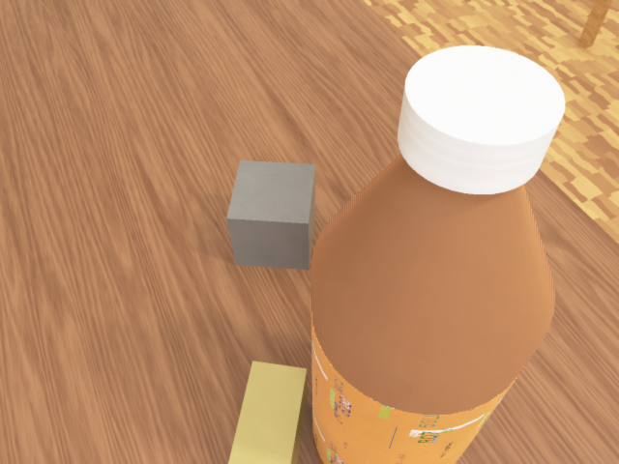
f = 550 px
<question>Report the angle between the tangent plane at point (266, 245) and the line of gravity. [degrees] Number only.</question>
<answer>0</answer>
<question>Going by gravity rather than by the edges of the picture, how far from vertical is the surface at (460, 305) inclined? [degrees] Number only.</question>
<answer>27</answer>
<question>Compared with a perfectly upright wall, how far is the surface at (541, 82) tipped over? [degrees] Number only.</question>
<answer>90</answer>
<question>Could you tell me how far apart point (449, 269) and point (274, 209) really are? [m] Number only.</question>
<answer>0.185</answer>
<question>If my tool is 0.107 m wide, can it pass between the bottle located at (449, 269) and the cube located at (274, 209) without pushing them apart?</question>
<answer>No.</answer>
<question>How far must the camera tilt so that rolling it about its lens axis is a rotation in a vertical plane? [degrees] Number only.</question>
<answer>52</answer>
